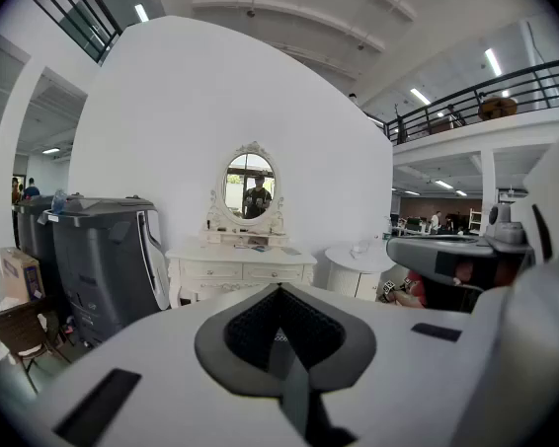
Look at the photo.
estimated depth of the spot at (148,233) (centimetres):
77.8
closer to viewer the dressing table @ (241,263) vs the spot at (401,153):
dressing table @ (241,263)
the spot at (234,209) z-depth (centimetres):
120.8
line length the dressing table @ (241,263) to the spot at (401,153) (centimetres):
478.5
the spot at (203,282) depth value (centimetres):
84.1
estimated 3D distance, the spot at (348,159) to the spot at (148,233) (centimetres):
180.1
